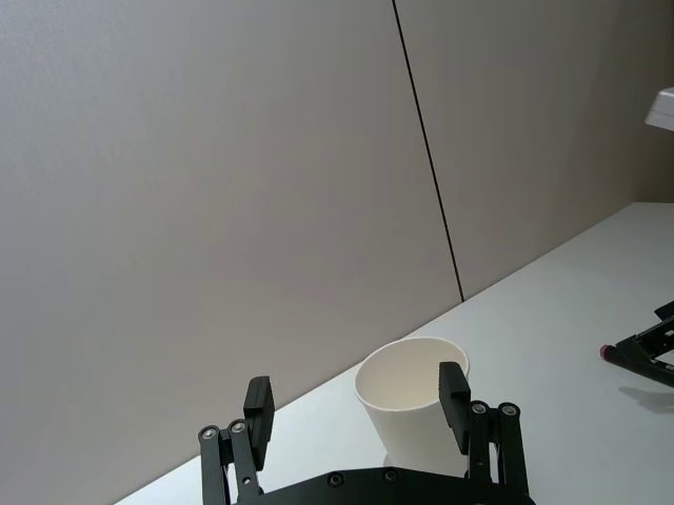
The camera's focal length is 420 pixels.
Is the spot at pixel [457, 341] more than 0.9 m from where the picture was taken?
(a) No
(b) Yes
a
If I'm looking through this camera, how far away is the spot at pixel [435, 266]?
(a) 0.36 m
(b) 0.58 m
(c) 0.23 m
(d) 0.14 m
b
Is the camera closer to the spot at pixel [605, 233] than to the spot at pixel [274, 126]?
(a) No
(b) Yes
a
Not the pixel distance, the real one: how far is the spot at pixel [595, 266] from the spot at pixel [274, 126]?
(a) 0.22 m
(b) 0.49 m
b
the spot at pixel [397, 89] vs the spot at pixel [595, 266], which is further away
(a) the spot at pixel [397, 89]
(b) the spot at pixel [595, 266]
b
